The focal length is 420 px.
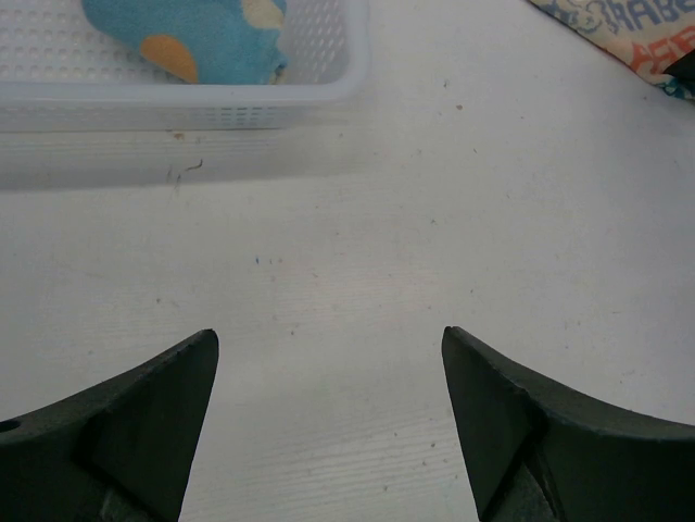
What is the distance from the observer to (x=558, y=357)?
386 millimetres

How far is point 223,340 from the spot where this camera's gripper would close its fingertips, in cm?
19.2

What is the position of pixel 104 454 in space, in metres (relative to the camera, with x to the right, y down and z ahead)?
(-0.047, 0.035, 0.078)

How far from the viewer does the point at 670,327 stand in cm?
42.7

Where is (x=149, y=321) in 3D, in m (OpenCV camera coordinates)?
(-0.148, 0.041, 0.304)

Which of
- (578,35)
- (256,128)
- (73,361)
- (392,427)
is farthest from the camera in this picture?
(578,35)

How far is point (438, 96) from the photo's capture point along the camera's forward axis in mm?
411

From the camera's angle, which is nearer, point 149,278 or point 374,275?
point 149,278

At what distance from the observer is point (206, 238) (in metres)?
0.327

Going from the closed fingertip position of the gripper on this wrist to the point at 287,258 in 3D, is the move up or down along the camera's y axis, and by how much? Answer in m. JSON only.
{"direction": "up", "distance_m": 0.029}

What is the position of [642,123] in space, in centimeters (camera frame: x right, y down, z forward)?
(32.8, -16.1, 47.7)

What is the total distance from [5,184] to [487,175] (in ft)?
1.288

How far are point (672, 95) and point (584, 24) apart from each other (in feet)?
0.462

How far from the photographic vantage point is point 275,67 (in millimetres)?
322

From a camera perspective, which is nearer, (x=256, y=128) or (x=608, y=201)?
(x=256, y=128)

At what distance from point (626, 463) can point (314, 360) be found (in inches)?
11.33

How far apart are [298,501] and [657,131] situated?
53.7cm

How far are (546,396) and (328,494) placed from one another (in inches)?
10.75

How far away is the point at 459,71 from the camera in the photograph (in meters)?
0.425

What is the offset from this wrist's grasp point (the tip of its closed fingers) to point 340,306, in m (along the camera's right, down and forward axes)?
(-0.003, 0.009, 0.195)

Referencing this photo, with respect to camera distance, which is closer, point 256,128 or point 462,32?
point 256,128

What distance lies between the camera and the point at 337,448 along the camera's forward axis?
0.320 meters

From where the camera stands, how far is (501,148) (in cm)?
41.7

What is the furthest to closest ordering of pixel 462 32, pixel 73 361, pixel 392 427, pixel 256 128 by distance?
1. pixel 462 32
2. pixel 256 128
3. pixel 392 427
4. pixel 73 361

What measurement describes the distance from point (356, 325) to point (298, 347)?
0.165 ft

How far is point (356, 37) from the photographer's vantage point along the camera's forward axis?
11.15 inches

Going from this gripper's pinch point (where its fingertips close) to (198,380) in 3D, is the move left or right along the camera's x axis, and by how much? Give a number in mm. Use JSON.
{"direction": "left", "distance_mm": 39}
